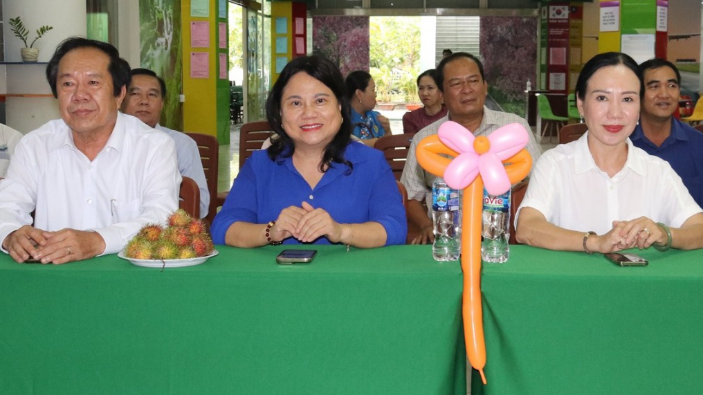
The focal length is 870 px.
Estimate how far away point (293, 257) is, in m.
2.164
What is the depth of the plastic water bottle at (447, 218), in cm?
237.5
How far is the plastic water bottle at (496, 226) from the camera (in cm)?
218.6
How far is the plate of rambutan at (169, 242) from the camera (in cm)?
210.7
